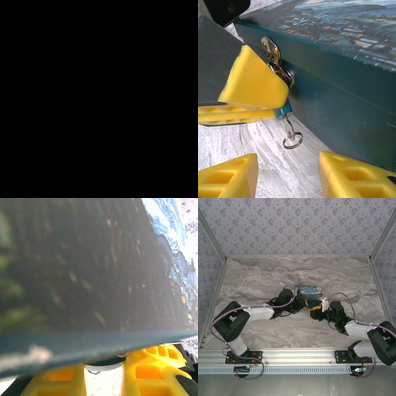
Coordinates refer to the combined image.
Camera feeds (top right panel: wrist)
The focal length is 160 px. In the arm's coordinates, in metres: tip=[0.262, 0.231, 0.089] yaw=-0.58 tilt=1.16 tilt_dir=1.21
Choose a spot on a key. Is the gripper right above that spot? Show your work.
Key: pixel (286, 122)
Where the gripper would land: (324, 183)
Error right in the picture ≈ -0.001 m
Error up in the picture ≈ 0.025 m
Picture right, in the arm's axes = (cos(yaw), sin(yaw)) = (cos(-0.58), sin(-0.58)) = (0.836, -0.548)
Picture up, in the arm's axes = (-sin(yaw), cos(yaw)) = (0.548, 0.836)
Move = error right × picture right + error up × picture up = -0.001 × (0.836, -0.548) + 0.025 × (0.548, 0.836) = (0.013, 0.021) m
New position = tip + move = (0.262, 0.231) + (0.013, 0.021) = (0.275, 0.252) m
Distance to move = √(0.013² + 0.021²) = 0.025 m
Lined up (within 0.02 m)? 0.025 ≥ 0.02, so no
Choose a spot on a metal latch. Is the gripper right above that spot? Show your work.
Metal latch: pixel (271, 49)
Where the gripper would land: (324, 183)
Error right in the picture ≈ 0.008 m, ignoring height (the point only appears left of the landing spot because of the viewpoint)
Error up in the picture ≈ 0.055 m
Picture right, in the arm's axes = (cos(yaw), sin(yaw)) = (cos(-0.58), sin(-0.58)) = (0.836, -0.548)
Picture up, in the arm's axes = (-sin(yaw), cos(yaw)) = (0.548, 0.836)
Move = error right × picture right + error up × picture up = 0.008 × (0.836, -0.548) + 0.055 × (0.548, 0.836) = (0.037, 0.042) m
New position = tip + move = (0.262, 0.231) + (0.037, 0.042) = (0.299, 0.273) m
Distance to move = √(0.037² + 0.042²) = 0.056 m
Lined up (within 0.02 m)? 0.056 ≥ 0.02, so no
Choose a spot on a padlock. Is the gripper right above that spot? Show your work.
Padlock: pixel (285, 109)
Where the gripper would land: (324, 183)
Error right in the picture ≈ 0.003 m
Error up in the picture ≈ 0.028 m
Picture right, in the arm's axes = (cos(yaw), sin(yaw)) = (cos(-0.58), sin(-0.58)) = (0.836, -0.548)
Picture up, in the arm's axes = (-sin(yaw), cos(yaw)) = (0.548, 0.836)
Move = error right × picture right + error up × picture up = 0.003 × (0.836, -0.548) + 0.028 × (0.548, 0.836) = (0.018, 0.022) m
New position = tip + move = (0.262, 0.231) + (0.018, 0.022) = (0.280, 0.253) m
Distance to move = √(0.018² + 0.022²) = 0.028 m
Lined up (within 0.02 m)? 0.028 ≥ 0.02, so no
